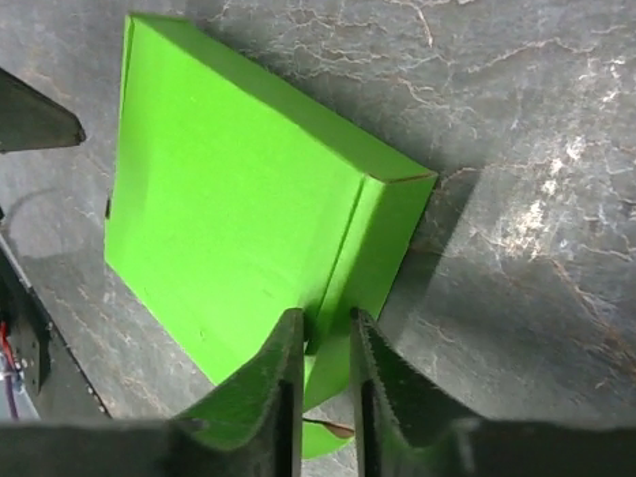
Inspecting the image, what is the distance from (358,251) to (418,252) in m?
0.025

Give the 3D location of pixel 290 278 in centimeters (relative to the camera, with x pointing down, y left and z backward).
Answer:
(1.1, 0.7, -14.9)

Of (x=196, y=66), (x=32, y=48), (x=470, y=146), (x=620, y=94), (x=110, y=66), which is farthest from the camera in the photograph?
(x=32, y=48)

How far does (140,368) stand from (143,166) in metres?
0.147

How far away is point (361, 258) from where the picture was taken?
13.2 cm

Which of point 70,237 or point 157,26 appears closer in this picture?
point 157,26

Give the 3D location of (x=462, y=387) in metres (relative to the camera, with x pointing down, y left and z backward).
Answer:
(0.041, -0.039, -0.143)

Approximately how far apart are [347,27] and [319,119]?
0.030 m

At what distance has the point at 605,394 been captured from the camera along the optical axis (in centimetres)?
11.5

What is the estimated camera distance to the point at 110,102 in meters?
0.274

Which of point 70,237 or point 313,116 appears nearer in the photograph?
point 313,116

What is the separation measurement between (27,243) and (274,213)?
0.349 metres

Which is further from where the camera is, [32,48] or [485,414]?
[32,48]

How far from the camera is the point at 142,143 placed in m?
0.196

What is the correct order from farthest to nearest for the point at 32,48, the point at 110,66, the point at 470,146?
the point at 32,48, the point at 110,66, the point at 470,146

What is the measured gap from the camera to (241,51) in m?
0.191

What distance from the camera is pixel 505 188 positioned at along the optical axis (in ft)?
0.411

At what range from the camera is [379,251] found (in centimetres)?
13.6

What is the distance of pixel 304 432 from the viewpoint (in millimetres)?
191

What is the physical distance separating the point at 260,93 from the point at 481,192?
6.7cm

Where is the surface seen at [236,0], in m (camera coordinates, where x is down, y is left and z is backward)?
(-0.083, 0.028, -0.189)

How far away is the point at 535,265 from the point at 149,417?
0.252 m

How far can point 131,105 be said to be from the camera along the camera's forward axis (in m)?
0.196
